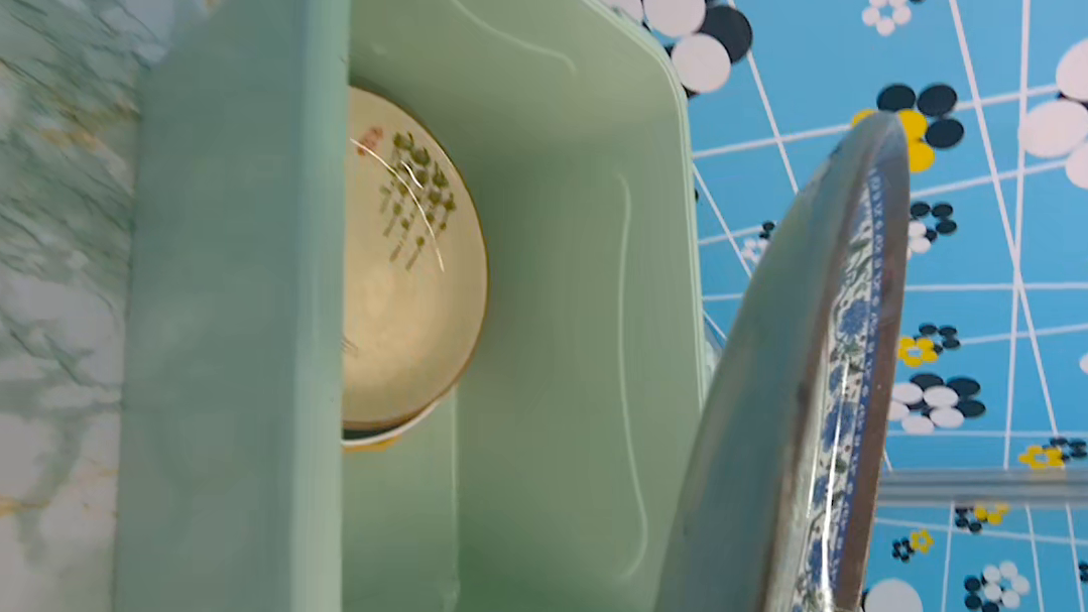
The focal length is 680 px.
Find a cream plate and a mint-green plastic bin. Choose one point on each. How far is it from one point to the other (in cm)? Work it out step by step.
Cream plate: pixel (413, 242), depth: about 42.4 cm
Mint-green plastic bin: pixel (373, 611), depth: about 42.1 cm
Gap across the image: about 21.7 cm
Depth gap = 42.4 - 42.1 = 0.3 cm
Straight-line distance = sqrt(gap across the image^2 + depth gap^2) = sqrt(21.7^2 + 0.3^2) = 21.7 cm
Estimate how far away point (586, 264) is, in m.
0.445
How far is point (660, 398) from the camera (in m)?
0.412
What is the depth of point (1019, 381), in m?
0.833
